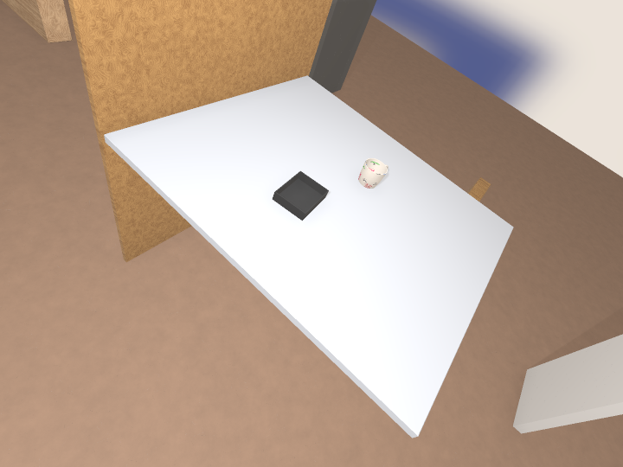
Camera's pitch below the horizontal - 48 deg
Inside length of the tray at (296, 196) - 0.141 m
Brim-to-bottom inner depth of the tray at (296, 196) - 0.030 m
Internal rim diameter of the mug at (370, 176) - 0.081 m
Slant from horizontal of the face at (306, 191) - 1 deg
